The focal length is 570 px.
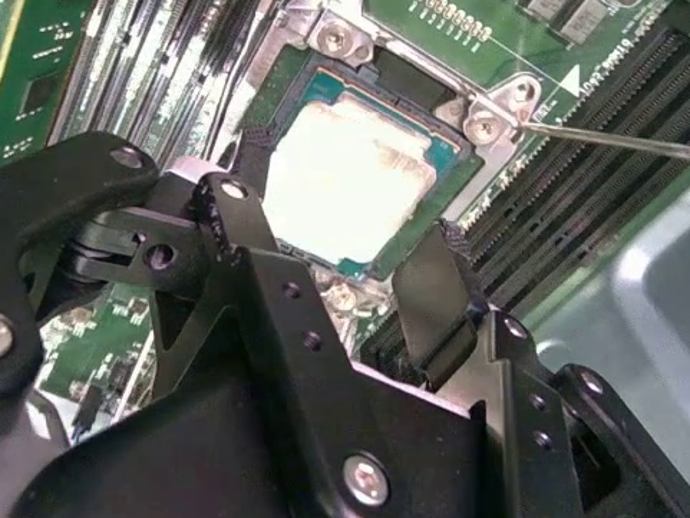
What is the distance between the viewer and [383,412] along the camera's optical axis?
0.276ft

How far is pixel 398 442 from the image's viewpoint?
0.08m

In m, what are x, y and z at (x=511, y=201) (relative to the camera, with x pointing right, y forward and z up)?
(0.048, 0.169, 0.017)

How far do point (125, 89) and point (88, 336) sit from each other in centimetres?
9.9

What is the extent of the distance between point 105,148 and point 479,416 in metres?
0.08

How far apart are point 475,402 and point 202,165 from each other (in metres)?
0.07

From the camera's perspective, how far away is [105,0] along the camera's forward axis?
0.13m

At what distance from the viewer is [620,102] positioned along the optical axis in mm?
155

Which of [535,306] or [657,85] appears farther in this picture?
[535,306]

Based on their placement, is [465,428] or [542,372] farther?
[542,372]

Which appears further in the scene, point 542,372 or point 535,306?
point 535,306

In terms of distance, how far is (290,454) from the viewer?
0.06 m

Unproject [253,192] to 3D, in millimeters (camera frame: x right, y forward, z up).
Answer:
(-18, 113, 13)

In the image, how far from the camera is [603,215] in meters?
0.18

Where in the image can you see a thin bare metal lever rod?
(656, 145)

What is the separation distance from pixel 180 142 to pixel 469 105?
0.261 ft

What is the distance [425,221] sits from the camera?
17.5 centimetres

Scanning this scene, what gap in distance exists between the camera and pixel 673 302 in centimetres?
16.8
